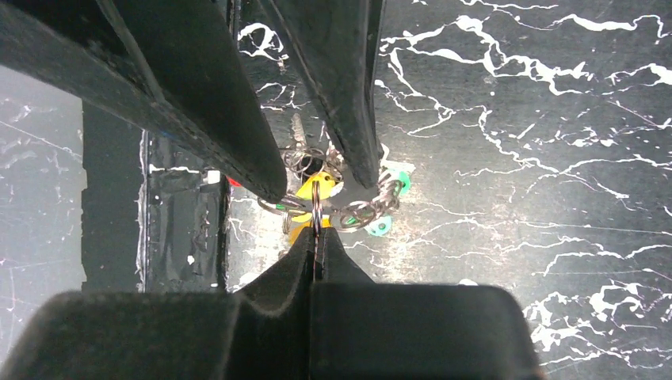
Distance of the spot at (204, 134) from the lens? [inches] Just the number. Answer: 3.3
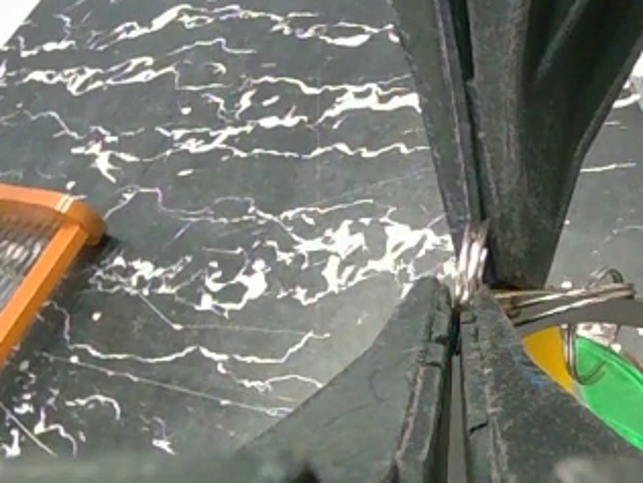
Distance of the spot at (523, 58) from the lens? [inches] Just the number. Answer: 5.3
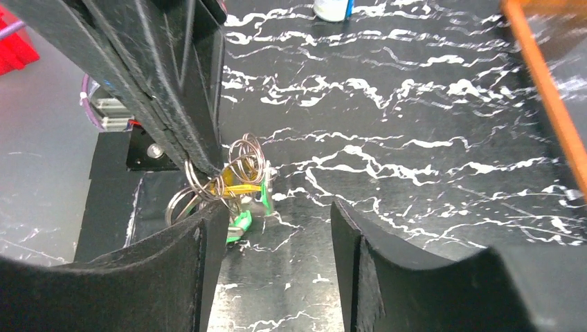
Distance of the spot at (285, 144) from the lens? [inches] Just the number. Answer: 14.8
